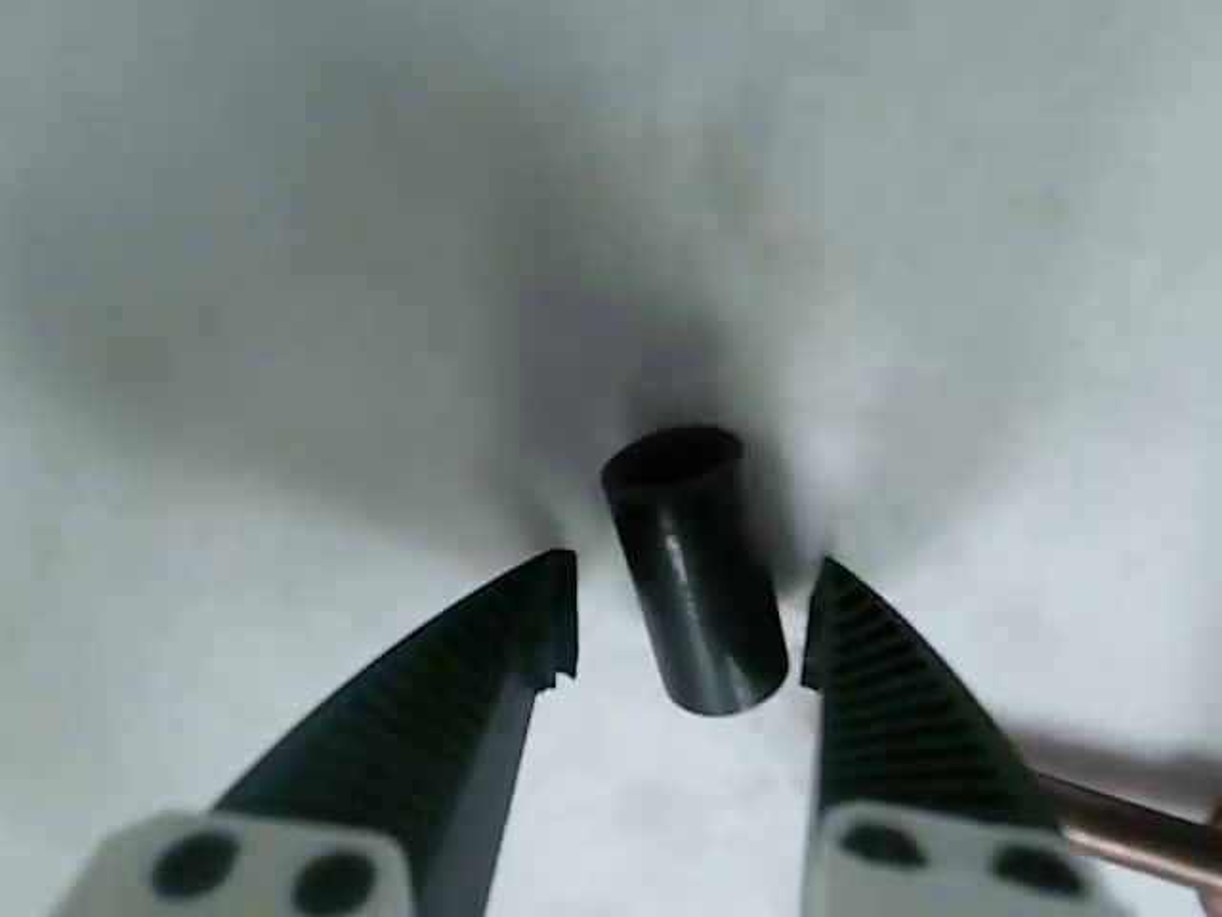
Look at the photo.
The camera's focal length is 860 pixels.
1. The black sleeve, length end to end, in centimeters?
Around 3.9 centimetres.
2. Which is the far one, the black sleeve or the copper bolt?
The copper bolt.
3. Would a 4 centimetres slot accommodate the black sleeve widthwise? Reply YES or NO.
YES.
